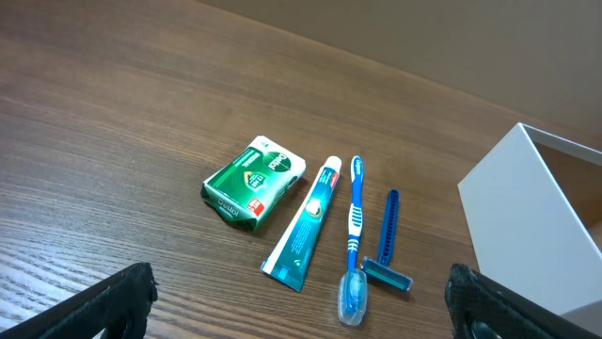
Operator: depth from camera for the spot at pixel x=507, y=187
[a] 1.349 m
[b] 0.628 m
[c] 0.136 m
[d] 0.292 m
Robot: [d] 0.292 m
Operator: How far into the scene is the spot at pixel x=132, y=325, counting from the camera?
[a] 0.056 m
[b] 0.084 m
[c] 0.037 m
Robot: [b] 0.084 m
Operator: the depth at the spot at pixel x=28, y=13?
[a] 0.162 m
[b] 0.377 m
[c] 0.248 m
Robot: [b] 0.377 m
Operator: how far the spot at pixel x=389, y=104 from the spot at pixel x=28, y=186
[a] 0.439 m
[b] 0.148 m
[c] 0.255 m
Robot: [a] 0.439 m
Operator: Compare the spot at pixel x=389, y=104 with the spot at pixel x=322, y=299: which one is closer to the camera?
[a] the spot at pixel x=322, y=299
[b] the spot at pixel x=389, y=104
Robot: [a] the spot at pixel x=322, y=299
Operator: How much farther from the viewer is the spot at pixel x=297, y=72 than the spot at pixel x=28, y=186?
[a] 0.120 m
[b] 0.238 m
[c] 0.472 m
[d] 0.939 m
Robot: [b] 0.238 m
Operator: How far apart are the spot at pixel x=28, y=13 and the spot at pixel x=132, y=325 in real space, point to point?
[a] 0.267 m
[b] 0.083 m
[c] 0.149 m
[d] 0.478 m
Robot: [d] 0.478 m
